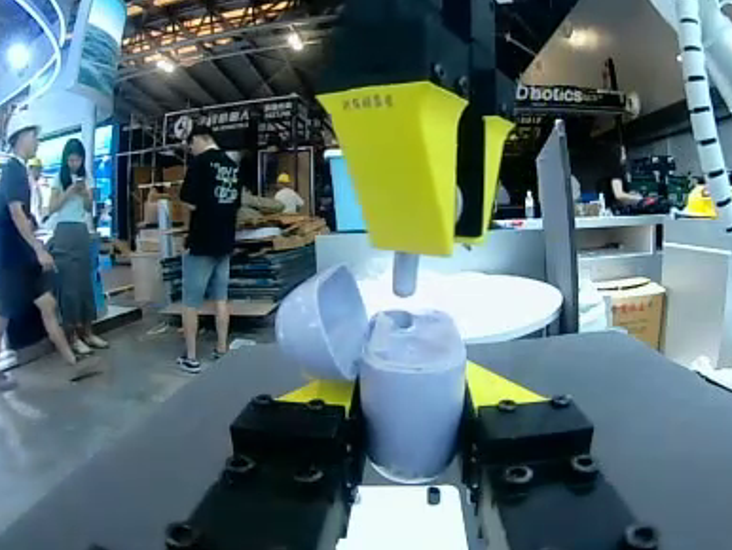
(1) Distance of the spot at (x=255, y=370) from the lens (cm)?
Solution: 56.7
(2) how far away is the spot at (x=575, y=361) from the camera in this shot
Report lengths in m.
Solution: 0.509
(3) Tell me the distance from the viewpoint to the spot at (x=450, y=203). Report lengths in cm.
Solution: 8.2
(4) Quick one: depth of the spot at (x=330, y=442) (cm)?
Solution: 7.8
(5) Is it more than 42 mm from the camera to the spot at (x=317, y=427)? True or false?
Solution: True
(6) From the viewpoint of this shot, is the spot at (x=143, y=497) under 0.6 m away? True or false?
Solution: True
